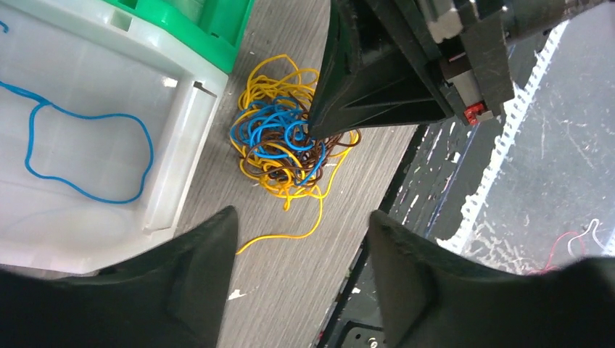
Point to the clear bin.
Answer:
[174,138]

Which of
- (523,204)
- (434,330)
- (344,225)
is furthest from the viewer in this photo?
(523,204)

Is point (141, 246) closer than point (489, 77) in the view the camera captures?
No

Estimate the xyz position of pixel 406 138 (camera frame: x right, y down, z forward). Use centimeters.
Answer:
(9.8, -3.7, 30.8)

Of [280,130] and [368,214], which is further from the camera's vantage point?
[368,214]

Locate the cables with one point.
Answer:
(286, 141)

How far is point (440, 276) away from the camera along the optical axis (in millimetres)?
69

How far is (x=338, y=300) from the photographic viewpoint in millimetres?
317

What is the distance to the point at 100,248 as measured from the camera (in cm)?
15.2

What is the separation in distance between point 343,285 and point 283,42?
232 mm

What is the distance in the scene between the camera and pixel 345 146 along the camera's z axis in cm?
26.9

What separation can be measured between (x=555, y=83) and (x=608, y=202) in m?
0.26

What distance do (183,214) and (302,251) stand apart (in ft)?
0.36

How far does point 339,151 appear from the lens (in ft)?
0.92

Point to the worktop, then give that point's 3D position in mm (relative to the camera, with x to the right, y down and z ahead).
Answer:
(290, 290), at (-15, 106, 290)

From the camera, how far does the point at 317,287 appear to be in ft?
0.99

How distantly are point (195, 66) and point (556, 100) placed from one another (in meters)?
0.43

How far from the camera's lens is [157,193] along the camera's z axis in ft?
0.61

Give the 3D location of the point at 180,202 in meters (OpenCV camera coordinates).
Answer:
(-0.082, 0.017, 0.203)

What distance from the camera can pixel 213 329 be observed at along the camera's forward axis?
0.11 metres
